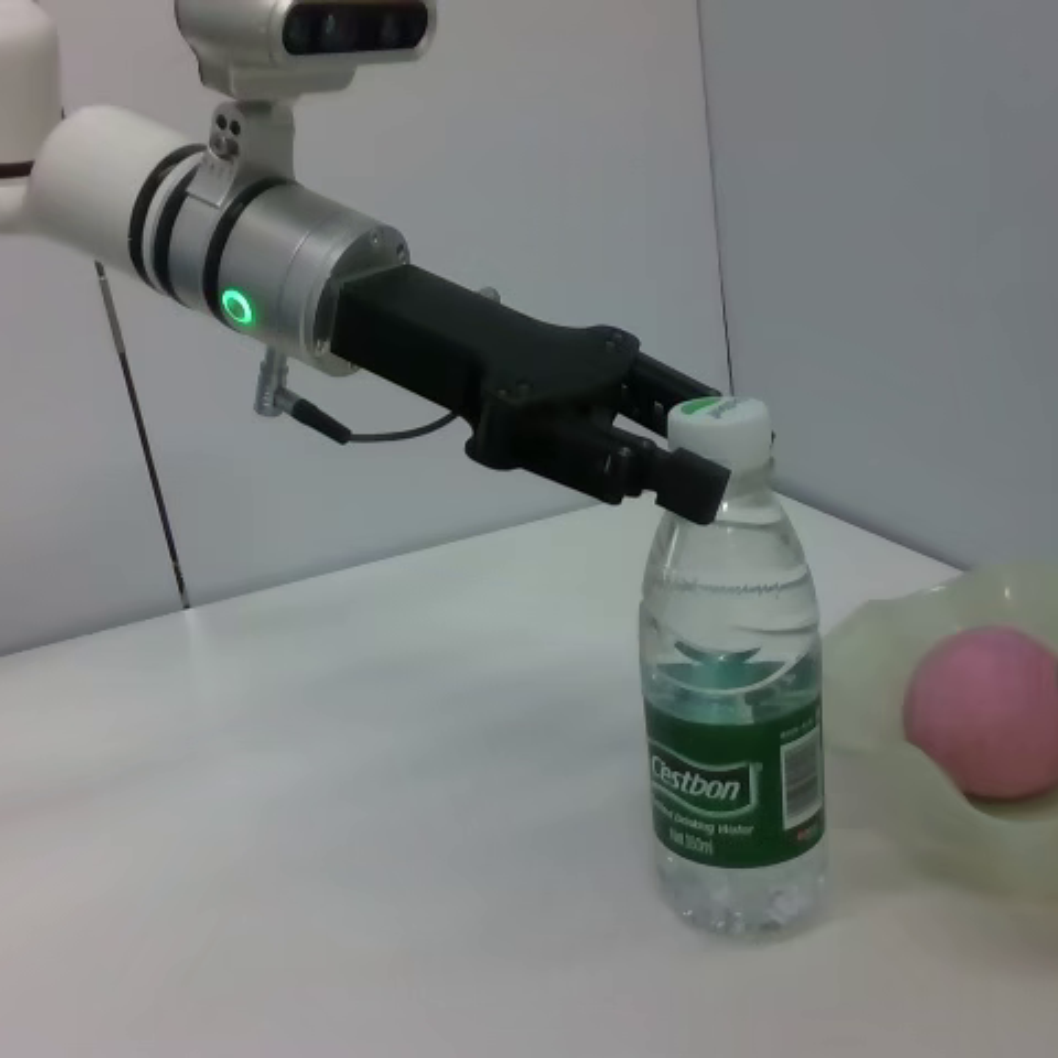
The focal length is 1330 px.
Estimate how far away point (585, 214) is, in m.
0.883
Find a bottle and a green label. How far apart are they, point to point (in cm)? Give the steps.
Bottle: at (728, 644), depth ≈ 42.0 cm
Green label: at (739, 787), depth ≈ 43.2 cm
Gap in the image plane ≈ 4.7 cm
Depth gap = 43.2 - 42.0 = 1.2 cm
Total distance = √(gap in the image plane² + depth gap²) = √(4.7² + 1.2²) = 4.9 cm
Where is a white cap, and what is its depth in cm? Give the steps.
Location: (719, 428)
Opposite edges: (668, 435), (772, 435)
Size in the image = 772 - 668 = 104 px
Real size ≈ 3.2 cm
Distance = focal length · real size / size in the image = 1330 · 3.2 / 104 = 40.9 cm
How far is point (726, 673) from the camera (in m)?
0.421
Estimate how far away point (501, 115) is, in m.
0.844
